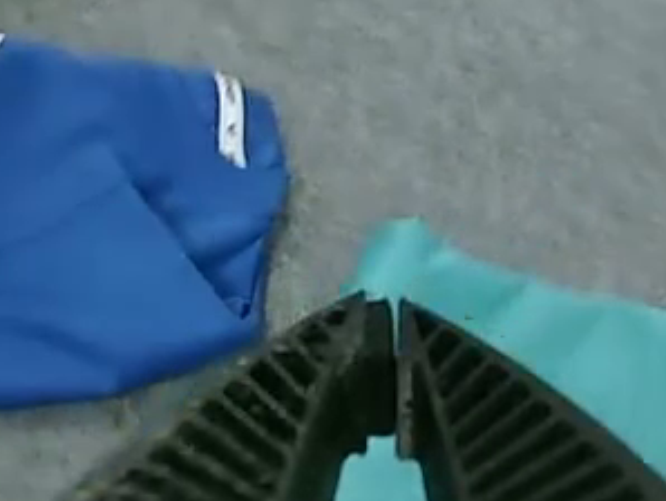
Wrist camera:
Q: Tell me the distance from the camera to the flat teal shirt at column 595, row 367.
(A) 44.8 centimeters
(B) 94.7 centimeters
(C) 21.2 centimeters
(D) 10.0 centimeters
A: (A) 44.8 centimeters
Q: Find the distance between point column 477, row 249 and the camera.
(A) 47.9 centimeters
(B) 30.0 centimeters
A: (A) 47.9 centimeters
Q: If you measured straight from the flat teal shirt at column 595, row 367 to point column 329, row 104 with a ruler, what would you get?
(A) 17.2 centimeters
(B) 11.4 centimeters
A: (A) 17.2 centimeters
